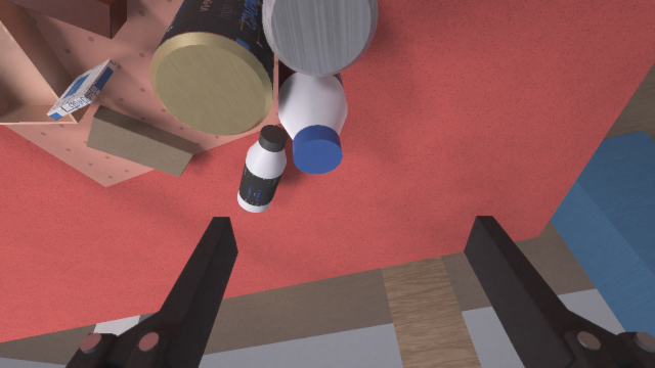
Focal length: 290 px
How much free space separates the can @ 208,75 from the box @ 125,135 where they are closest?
12.7 cm.
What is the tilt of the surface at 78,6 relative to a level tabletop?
0 degrees.
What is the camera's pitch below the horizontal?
39 degrees.
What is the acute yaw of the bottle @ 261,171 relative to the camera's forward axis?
25 degrees.
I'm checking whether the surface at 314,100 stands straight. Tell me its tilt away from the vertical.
21 degrees.
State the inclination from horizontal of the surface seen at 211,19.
90 degrees.
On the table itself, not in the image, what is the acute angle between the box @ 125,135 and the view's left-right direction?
39 degrees.
